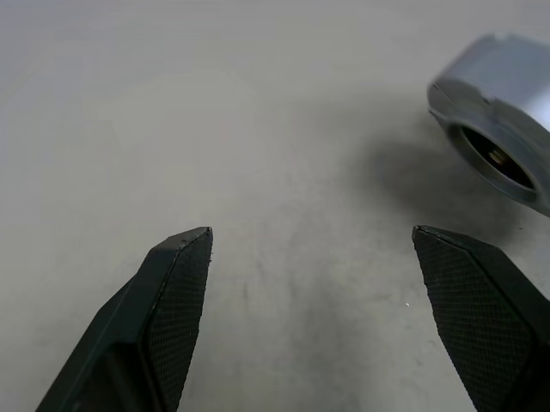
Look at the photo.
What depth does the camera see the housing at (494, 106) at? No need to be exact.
approx. 5 inches
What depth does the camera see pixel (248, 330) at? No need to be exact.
approx. 6 inches
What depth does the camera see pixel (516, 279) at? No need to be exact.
approx. 3 inches
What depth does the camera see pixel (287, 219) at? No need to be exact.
approx. 7 inches
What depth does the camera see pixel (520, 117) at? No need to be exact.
approx. 4 inches
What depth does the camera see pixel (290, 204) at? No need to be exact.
approx. 7 inches
